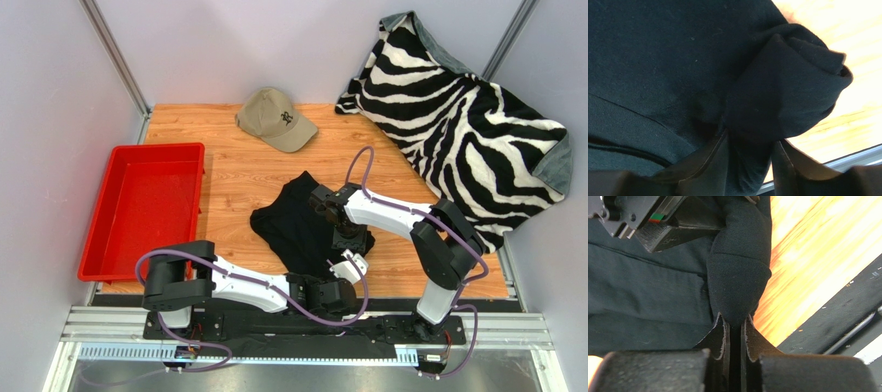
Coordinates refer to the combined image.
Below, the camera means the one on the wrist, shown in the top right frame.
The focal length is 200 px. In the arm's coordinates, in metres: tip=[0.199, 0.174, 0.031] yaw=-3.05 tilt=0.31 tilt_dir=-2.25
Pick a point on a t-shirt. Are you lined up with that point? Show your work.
T-shirt: pixel (788, 97)
Where the gripper would land: (749, 133)
Error right in the picture ~ 0.021 m
Error up in the picture ~ 0.037 m
Picture right, in the arm's axes = (cos(yaw), sin(yaw)) = (cos(-3.05), sin(-3.05)) = (-0.996, -0.091)
Picture up, in the arm's axes = (-sin(yaw), cos(yaw)) = (0.091, -0.996)
Move = error right * picture right + error up * picture up = 0.021 * (-0.996, -0.091) + 0.037 * (0.091, -0.996) = (-0.018, -0.039) m
New position = tip + move = (0.199, 0.174) + (-0.018, -0.039) = (0.181, 0.135) m
Length of the move = sqrt((-0.018)**2 + (-0.039)**2) = 0.043 m
Lined up (within 0.02 m)? 0.043 >= 0.02, so no
